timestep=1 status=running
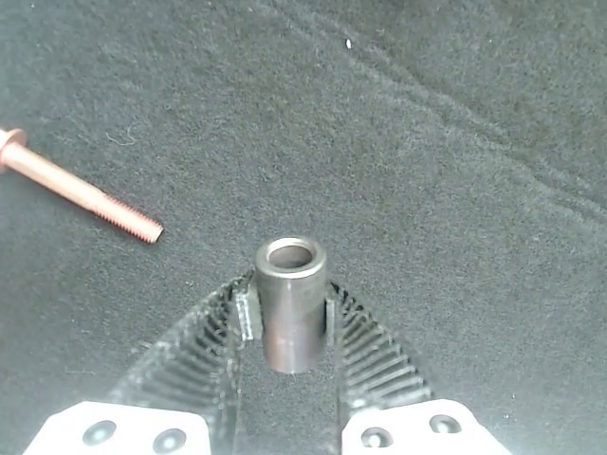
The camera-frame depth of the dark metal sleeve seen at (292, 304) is 11.6 centimetres.
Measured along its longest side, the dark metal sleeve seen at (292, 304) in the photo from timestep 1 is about 4.1 centimetres.
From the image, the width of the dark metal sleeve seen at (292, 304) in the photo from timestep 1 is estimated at 1.8 centimetres.
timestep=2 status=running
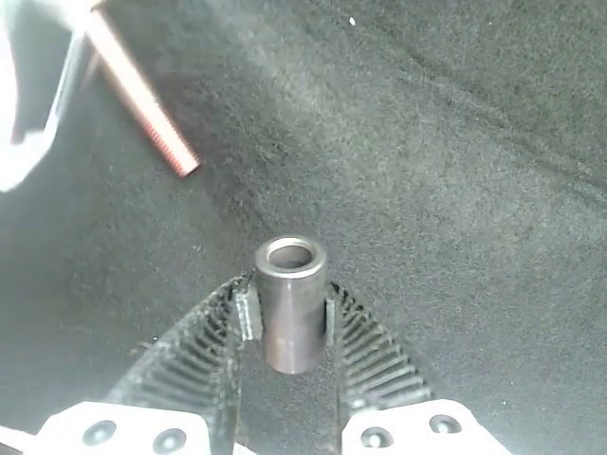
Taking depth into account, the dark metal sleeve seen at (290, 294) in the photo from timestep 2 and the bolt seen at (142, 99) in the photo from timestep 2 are 11.5 centimetres apart.
